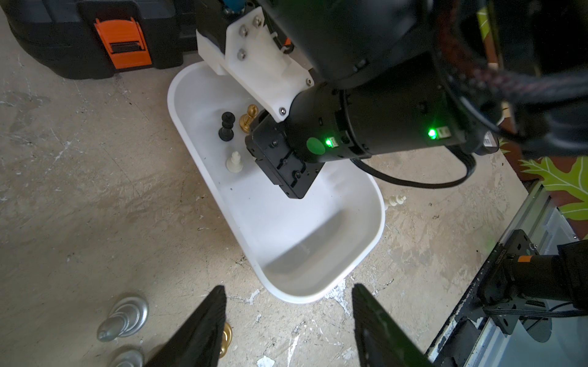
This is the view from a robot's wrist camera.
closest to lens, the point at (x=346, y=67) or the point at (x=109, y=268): point at (x=346, y=67)
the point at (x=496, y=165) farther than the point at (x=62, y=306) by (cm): 30
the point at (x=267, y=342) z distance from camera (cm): 21
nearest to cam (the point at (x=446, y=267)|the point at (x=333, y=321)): point at (x=333, y=321)
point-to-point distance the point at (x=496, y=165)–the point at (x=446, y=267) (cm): 31
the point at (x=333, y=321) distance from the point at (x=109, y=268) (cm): 24
